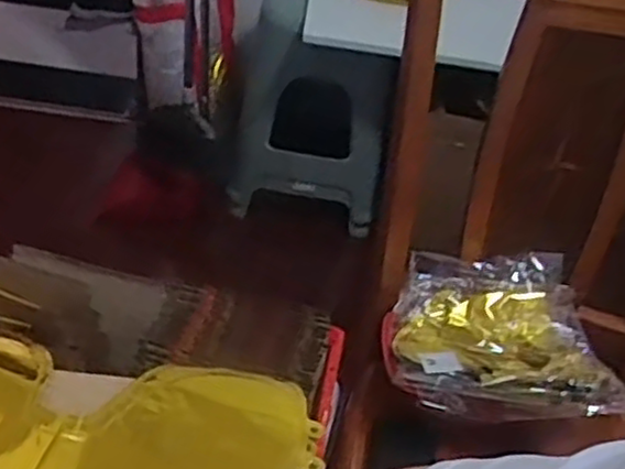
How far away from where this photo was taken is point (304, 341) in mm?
971

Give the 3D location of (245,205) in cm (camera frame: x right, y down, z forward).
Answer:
(-18.0, -7.9, 216.9)

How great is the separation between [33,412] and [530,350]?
71.3cm

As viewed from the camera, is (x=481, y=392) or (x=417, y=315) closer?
(x=481, y=392)

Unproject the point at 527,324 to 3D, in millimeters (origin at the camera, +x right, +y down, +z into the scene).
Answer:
(294, 123, 1113)

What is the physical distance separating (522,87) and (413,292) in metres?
0.32

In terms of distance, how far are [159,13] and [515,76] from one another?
53.96 inches

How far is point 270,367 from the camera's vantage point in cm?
94.6

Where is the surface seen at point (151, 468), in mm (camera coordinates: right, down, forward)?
(-101, 147, 500)

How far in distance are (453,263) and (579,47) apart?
33.6cm

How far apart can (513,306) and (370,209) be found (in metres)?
1.18

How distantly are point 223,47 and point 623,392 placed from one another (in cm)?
157.3

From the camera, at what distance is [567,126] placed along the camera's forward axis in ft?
3.74

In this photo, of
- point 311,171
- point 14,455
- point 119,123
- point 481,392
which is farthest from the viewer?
point 119,123

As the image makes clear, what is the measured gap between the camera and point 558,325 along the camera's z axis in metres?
1.14

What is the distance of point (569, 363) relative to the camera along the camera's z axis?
3.349ft

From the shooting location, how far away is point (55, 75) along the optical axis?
255.7 cm

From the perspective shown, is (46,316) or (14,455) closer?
(14,455)

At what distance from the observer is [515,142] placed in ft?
3.66

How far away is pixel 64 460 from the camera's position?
488 millimetres

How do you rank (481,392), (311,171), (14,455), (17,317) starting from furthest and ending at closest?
1. (311,171)
2. (481,392)
3. (17,317)
4. (14,455)

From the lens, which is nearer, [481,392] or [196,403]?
[196,403]

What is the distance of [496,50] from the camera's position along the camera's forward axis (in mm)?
1894
